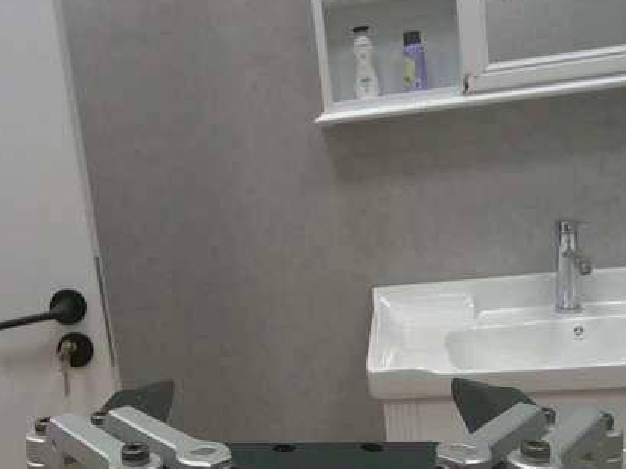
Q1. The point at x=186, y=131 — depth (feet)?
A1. about 4.5 ft

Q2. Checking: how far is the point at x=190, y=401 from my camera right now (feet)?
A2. about 4.7 ft

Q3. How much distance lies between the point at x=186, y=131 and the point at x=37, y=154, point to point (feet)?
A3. about 1.8 ft

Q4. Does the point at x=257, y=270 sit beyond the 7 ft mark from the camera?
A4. no

